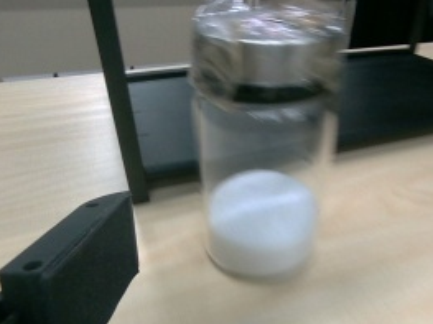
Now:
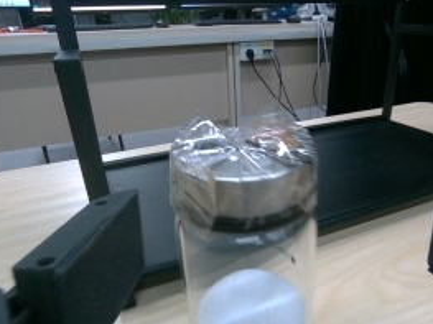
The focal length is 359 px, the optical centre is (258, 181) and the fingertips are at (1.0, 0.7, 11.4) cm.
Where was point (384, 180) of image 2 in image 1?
[403, 107]
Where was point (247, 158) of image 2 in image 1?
[273, 27]
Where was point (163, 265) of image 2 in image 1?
[180, 164]
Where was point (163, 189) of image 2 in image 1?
[181, 103]
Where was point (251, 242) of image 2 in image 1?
[271, 118]
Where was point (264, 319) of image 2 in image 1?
[276, 211]
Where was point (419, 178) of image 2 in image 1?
out of view
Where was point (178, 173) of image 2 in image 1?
[201, 38]
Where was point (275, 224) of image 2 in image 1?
[297, 97]
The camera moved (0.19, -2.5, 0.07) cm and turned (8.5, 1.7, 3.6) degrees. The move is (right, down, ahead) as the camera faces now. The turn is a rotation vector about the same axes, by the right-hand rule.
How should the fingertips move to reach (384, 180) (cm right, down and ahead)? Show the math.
Match in image 1: (403, 107)
Lens distortion: small
With the camera's turn undone = (403, 107) rotated by (-8.5, -1.7, -3.6) degrees = (385, 153)
Shift in y = 153 − 180 = -27 px
Pixels from centre = 153 − 181 = -28 px
Depth = (focal length × move down − pixels from centre × move ahead) / shift = (359 × (-2.5) − (-28) × 0.07) / (-27) = (-897.5 − (-1.96)) / (-27) = -895.54 / (-27) = 33.2 cm
Right of the camera = (x − centre x) × depth / focal length = (384 − 258) × 33.2 / 359 = 11.7 cm
Down from the camera = (y − centre y) × depth / focal length = (180 − 181) × 33.2 / 359 = -0.1 cm
From the fingertips = (right, down, depth) − fingertips = (11.7, -0.1, 33.2) − (1.0, 0.7, 11.4) = (10.7, -0.8, 21.8) cm
Would closing now pinch that exact spot? no
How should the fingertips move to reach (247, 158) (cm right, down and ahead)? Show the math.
Match in image 1: (273, 27)
Lens distortion: small
With the camera's turn undone = (273, 27) rotated by (-8.5, -1.7, -3.6) degrees = (254, 86)
Shift in y = 86 − 158 = -72 px
Pixels from centre = 86 − 181 = -95 px
Depth = (focal length × move down − pixels from centre × move ahead) / shift = (359 × (-2.5) − (-95) × 0.07) / (-72) = (-897.5 − (-6.65)) / (-72) = -890.85 / (-72) = 12.4 cm
Right of the camera = (x − centre x) × depth / focal length = (247 − 258) × 12.4 / 359 = -0.4 cm
Down from the camera = (y − centre y) × depth / focal length = (158 − 181) × 12.4 / 359 = -0.8 cm
From the fingertips = (right, down, depth) − fingertips = (-0.4, -0.8, 12.4) − (1.0, 0.7, 11.4) = (-1.4, -1.5, 1.0) cm
Would closing now pinch that exact spot? maybe
